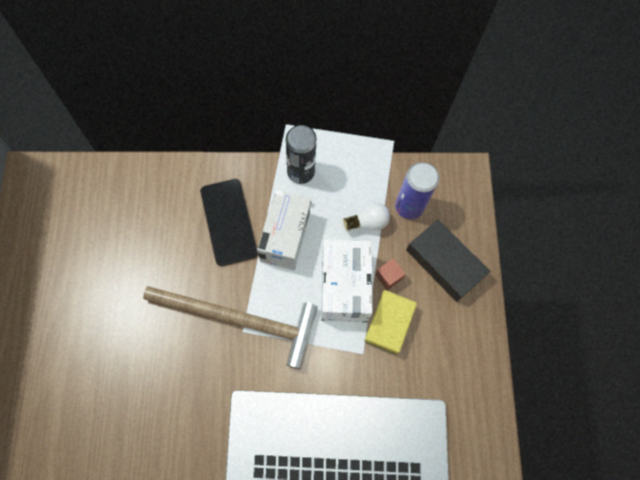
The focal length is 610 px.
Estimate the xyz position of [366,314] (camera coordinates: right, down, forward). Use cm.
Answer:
(7.5, 12.1, 100.0)

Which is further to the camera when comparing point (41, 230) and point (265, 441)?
point (41, 230)

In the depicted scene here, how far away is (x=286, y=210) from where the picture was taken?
104.4cm

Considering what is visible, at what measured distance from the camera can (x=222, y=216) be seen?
110.8cm

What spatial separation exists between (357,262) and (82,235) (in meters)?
0.51

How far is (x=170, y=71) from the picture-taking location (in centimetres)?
135.2

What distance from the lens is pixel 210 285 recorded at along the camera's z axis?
107.4 centimetres

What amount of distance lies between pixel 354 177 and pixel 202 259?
32.1 centimetres

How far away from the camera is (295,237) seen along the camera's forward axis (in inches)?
40.49

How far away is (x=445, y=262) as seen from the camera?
106.1cm

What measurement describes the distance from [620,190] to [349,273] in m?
1.54

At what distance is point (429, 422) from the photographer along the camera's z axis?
1.00 metres

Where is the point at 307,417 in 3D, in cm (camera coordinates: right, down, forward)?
(-2.1, 28.9, 99.5)

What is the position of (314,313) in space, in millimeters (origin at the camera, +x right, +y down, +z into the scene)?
(-9, 125, 1040)

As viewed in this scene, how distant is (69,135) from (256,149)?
0.89 metres

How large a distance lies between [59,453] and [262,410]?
339mm

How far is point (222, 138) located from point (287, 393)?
2.815ft

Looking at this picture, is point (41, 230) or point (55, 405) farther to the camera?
point (41, 230)

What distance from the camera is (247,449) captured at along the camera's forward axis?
0.97 m

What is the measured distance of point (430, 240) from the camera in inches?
42.26
